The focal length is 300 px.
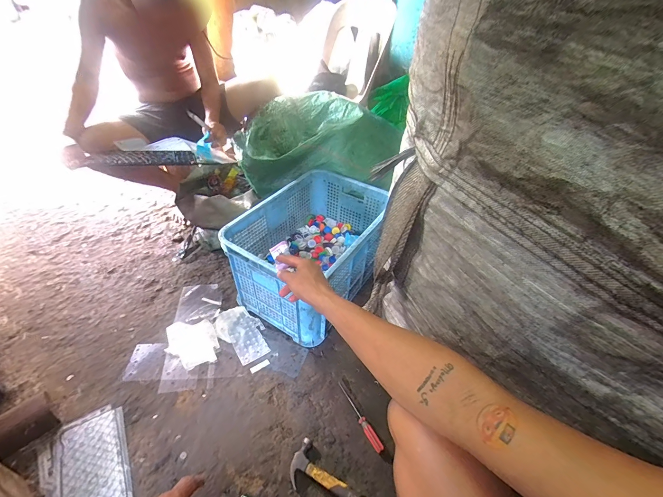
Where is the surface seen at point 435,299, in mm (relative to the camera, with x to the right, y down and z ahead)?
(190, 94, 556)

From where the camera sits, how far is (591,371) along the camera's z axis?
1.176ft

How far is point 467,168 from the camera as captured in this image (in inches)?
17.09

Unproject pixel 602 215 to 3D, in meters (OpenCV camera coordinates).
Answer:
(0.262, -0.032, 0.295)

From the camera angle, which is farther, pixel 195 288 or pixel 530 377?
pixel 195 288

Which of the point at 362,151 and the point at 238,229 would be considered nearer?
the point at 238,229

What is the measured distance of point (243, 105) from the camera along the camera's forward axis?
129.6cm

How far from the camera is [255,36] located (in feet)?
6.190

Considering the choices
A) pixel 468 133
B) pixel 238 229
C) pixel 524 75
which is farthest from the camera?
pixel 238 229

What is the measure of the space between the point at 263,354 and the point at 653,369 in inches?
33.15

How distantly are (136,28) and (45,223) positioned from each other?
85.9 centimetres

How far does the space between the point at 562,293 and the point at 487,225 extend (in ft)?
0.388

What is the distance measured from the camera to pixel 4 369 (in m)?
0.831

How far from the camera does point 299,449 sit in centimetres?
73.8

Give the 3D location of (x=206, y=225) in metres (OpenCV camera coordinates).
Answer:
(-0.501, -0.092, 1.220)

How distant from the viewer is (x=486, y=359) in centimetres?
48.2

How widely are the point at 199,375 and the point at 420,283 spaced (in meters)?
0.687

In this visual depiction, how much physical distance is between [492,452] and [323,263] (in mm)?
831

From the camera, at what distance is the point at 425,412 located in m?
0.359

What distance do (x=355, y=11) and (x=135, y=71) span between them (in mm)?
912

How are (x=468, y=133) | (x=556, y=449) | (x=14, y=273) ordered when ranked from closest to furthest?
1. (x=556, y=449)
2. (x=468, y=133)
3. (x=14, y=273)

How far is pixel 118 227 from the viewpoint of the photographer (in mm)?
1295

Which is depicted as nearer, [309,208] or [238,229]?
[238,229]
